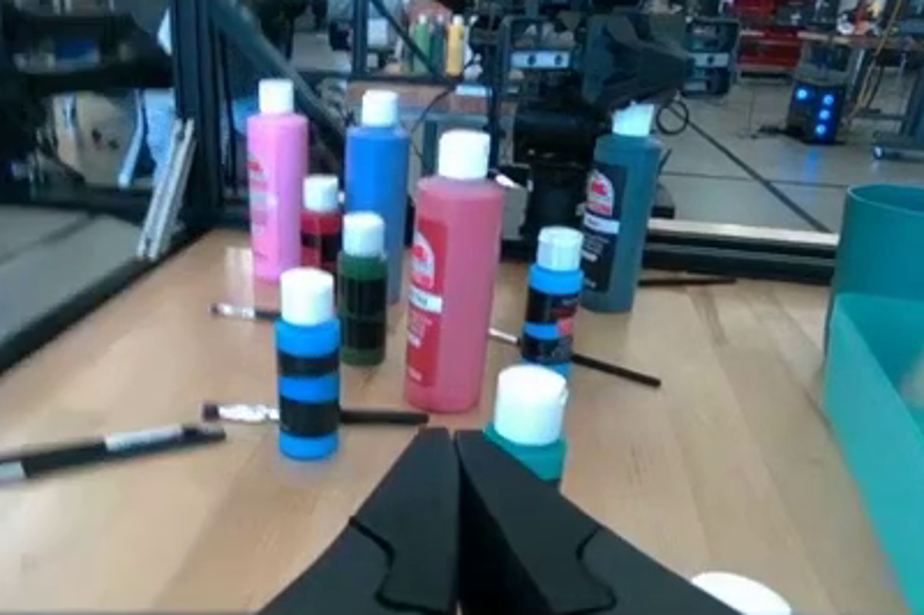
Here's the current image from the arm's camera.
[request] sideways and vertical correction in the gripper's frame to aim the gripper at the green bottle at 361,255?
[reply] Go 1.1 inches left and 2.7 inches down.
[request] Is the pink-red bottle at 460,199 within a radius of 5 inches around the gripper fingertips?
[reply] No
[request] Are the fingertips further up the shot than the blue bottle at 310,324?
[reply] No.
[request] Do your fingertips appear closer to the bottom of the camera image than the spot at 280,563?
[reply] No.
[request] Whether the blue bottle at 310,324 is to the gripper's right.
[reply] No
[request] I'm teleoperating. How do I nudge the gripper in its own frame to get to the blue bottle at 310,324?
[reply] You'd move 2.0 inches left, 2.9 inches down and 10.4 inches forward.
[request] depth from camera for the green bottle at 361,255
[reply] Its depth is about 19.2 inches.
